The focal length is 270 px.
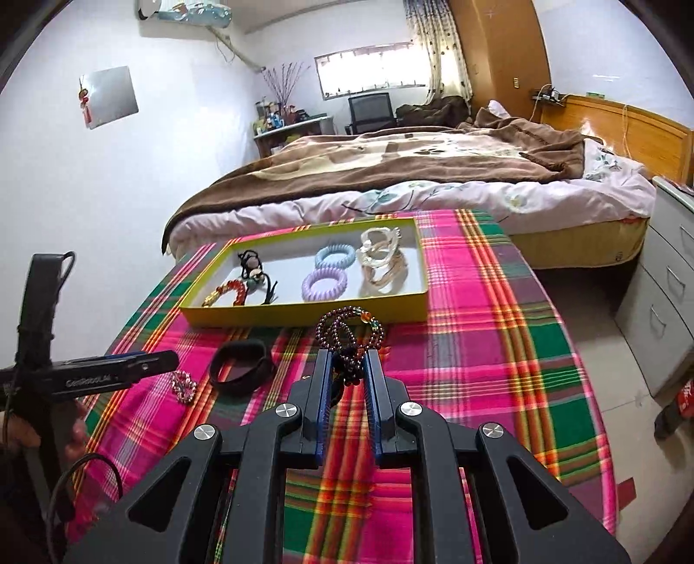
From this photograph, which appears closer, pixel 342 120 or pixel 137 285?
pixel 137 285

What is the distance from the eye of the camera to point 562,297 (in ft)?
2.58

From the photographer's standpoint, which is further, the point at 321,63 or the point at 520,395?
the point at 321,63

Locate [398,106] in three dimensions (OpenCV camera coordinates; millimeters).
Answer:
(545, -1894, 2224)

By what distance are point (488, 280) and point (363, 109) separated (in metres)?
2.73

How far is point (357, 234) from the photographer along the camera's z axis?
349mm

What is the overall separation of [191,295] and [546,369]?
0.39 m

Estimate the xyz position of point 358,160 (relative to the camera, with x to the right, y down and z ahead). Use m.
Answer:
(0.055, -0.541, 1.015)

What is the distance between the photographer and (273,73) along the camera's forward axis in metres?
2.15

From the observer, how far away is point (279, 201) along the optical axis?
0.78 meters

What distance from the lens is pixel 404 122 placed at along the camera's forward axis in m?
2.10

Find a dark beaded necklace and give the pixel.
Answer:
[351,334]

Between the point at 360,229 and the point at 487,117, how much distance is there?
6.306 ft

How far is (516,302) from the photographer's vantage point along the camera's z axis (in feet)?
0.73

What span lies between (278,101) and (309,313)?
3081mm

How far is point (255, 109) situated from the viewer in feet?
7.47

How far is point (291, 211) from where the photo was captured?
727mm

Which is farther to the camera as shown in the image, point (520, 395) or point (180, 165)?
point (180, 165)
